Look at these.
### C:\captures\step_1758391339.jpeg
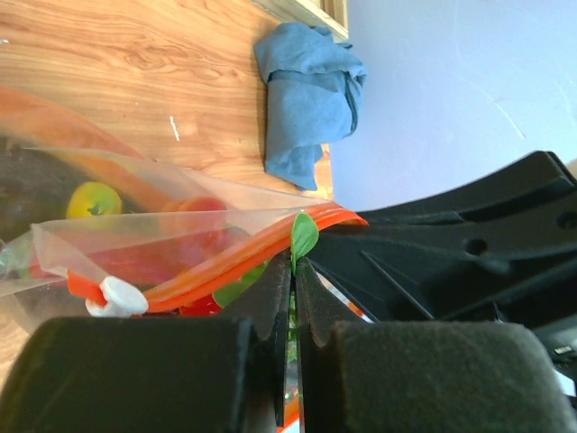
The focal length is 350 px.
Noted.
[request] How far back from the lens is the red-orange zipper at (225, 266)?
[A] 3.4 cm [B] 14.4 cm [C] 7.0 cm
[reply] B
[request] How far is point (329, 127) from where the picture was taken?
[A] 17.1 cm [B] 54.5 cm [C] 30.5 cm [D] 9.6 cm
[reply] B
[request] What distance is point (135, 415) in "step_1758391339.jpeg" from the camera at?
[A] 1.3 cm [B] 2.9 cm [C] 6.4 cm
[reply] B
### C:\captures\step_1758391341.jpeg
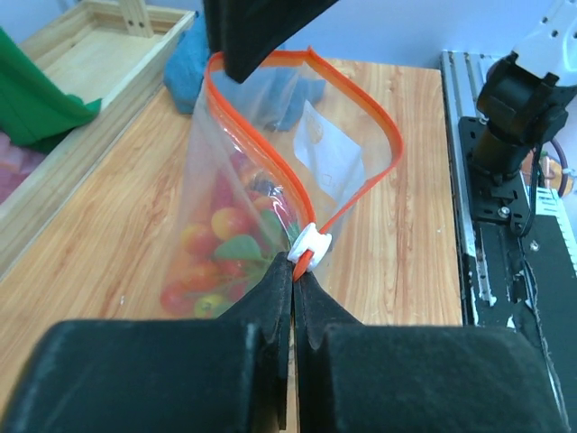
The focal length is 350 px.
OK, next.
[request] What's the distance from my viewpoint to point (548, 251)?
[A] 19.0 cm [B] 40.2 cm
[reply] B
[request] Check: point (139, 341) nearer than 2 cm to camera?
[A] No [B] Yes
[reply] A
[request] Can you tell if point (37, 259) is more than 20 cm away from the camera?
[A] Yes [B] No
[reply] A
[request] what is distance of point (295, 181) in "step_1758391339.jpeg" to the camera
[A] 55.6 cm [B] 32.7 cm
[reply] A
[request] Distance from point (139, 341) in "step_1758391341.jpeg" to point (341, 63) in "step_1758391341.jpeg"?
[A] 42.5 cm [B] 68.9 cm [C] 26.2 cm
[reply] B
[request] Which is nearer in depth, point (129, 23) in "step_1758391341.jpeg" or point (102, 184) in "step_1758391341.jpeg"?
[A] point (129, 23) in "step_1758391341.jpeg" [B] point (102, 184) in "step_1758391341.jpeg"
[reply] B
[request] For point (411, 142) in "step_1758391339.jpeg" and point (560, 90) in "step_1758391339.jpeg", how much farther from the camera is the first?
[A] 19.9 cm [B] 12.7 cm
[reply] B
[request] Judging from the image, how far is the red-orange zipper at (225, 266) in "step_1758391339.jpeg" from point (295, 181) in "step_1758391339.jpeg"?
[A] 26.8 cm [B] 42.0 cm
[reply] B
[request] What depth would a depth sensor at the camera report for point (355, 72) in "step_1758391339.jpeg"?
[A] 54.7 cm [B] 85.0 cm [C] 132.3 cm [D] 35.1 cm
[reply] A
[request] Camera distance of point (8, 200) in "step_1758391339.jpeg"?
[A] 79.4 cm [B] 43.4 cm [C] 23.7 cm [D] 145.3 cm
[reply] C
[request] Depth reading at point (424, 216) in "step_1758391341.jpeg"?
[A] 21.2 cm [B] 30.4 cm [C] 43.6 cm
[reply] C
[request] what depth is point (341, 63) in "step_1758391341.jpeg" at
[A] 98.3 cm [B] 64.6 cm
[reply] B
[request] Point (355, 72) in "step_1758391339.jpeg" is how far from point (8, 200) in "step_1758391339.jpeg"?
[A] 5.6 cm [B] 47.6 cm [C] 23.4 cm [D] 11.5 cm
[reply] B
